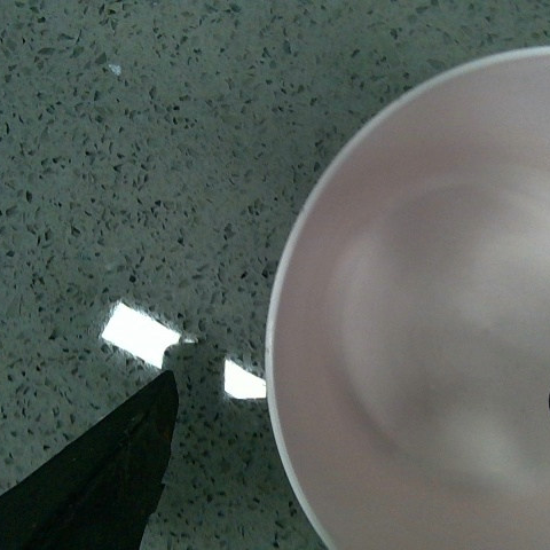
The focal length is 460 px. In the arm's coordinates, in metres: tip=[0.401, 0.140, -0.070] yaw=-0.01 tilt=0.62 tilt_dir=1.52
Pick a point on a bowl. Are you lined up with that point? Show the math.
Bowl: pixel (477, 321)
Spot straight below the gripper: (340, 370)
Error right in the picture ~ 0.039 m
Error up in the picture ~ 0.014 m
Picture right, in the arm's axes = (cos(yaw), sin(yaw)) = (cos(-0.01), sin(-0.01)) = (1.000, -0.010)
Picture up, in the arm's axes = (-sin(yaw), cos(yaw)) = (0.010, 1.000)
Move = error right * picture right + error up * picture up = 0.039 * (1.000, -0.010) + 0.014 * (0.010, 1.000) = (0.039, 0.014) m
New position = tip + move = (0.401, 0.140) + (0.039, 0.014) = (0.440, 0.154) m
Length of the move = sqrt(0.039**2 + 0.014**2) = 0.041 m
Lined up (within 0.02 m)? 0.041 >= 0.02, so no
